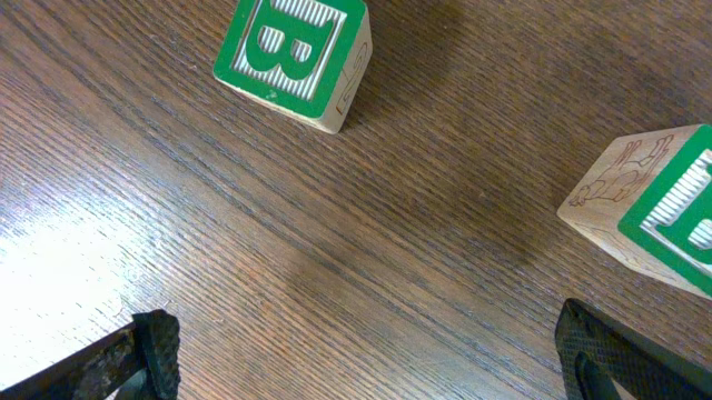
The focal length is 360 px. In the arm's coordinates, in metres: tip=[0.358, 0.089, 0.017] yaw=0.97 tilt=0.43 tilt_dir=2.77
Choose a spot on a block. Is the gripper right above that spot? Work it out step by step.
Block: at (297, 49)
Going straight down, the gripper lands at: (362, 299)
Gap right in the image ≈ -0.014 m
Gap up in the image ≈ 0.069 m
Image right, in the arm's axes = (cos(yaw), sin(yaw)) = (cos(0.97), sin(0.97)) = (0.565, 0.825)
Image up, in the arm's axes = (-sin(yaw), cos(yaw)) = (-0.825, 0.565)
Move = gap right × image right + gap up × image up = -0.014 × (0.565, 0.825) + 0.069 × (-0.825, 0.565) = (-0.065, 0.027) m
New position = tip + move = (0.358, 0.089) + (-0.065, 0.027) = (0.293, 0.116) m
Distance to move = √((-0.065)² + 0.027²) = 0.070 m
Lined up (within 0.02 m)? 0.070 ≥ 0.02, so no
